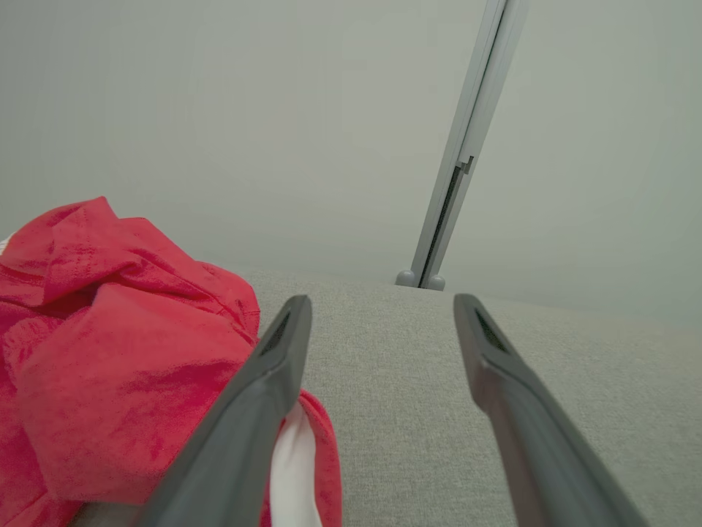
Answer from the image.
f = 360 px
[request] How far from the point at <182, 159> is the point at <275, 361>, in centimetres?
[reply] 69.6
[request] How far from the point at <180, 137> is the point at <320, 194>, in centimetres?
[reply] 25.8
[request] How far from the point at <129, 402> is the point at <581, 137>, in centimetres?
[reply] 80.6
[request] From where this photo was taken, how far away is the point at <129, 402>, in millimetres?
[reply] 136
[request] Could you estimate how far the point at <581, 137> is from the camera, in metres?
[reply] 0.664
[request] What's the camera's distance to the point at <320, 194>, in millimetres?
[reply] 713
